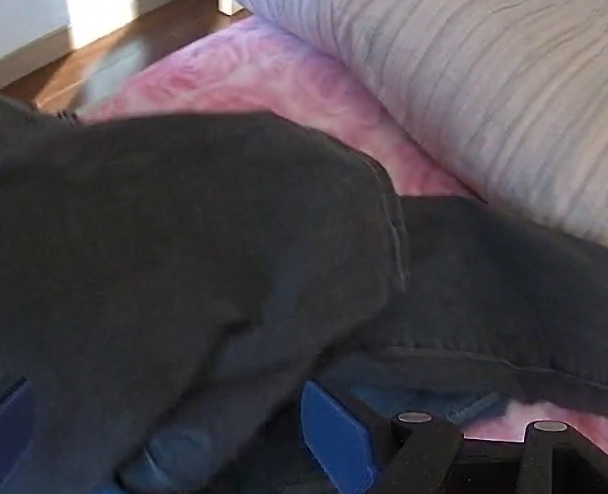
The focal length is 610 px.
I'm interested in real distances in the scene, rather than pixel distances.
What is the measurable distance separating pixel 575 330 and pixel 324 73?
1.008ft

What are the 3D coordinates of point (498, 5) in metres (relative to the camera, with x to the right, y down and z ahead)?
(0.169, -0.193, 0.477)

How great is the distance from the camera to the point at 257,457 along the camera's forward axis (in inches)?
11.94

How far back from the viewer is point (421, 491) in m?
0.076

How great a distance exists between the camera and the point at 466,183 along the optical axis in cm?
48.3

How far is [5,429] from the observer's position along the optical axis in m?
0.102

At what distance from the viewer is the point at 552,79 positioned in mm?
452

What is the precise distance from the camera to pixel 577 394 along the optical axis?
1.298 ft

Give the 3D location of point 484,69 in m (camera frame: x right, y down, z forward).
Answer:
(0.142, -0.131, 0.455)

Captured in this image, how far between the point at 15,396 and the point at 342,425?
61 millimetres

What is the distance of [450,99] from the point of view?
457mm

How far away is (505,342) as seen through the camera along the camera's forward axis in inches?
15.66

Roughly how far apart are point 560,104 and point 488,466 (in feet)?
1.363

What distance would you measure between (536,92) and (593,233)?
0.113 m

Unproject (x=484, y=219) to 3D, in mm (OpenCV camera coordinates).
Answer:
(126, -18, 425)

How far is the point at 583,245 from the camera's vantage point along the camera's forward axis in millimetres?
399
